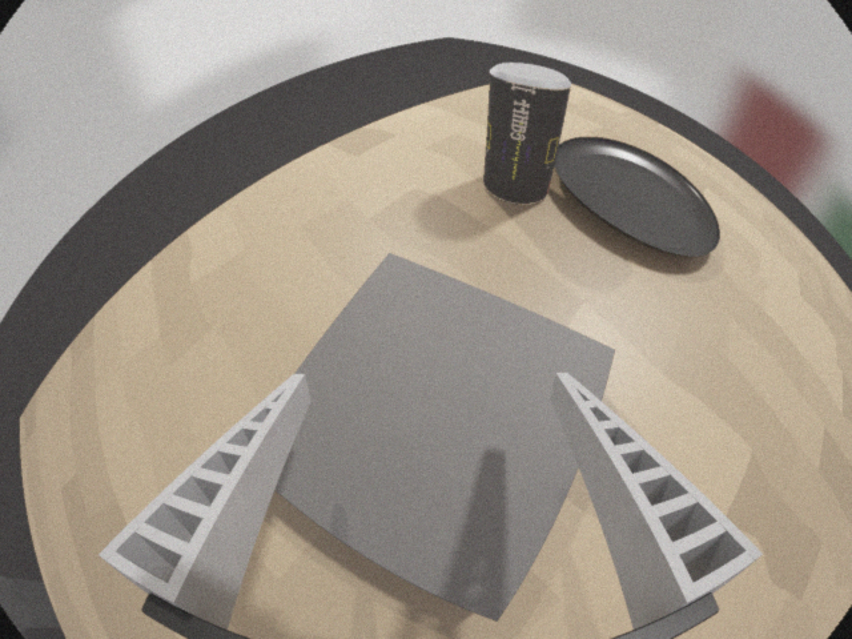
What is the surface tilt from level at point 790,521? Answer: 0 deg.
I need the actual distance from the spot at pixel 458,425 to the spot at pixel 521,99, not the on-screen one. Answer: 8.8 in.
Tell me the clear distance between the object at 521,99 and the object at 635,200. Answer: 0.4 in.
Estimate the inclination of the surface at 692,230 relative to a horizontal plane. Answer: 2 deg.
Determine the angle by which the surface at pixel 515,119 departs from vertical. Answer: 0 deg.
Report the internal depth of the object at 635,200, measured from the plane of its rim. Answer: 0.6 in.
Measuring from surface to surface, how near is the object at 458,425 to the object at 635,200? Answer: 5.1 in.
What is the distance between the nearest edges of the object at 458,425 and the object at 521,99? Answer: 5.0 in.
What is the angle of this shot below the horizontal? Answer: 59 deg.
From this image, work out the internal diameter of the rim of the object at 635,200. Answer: 8.3 in.
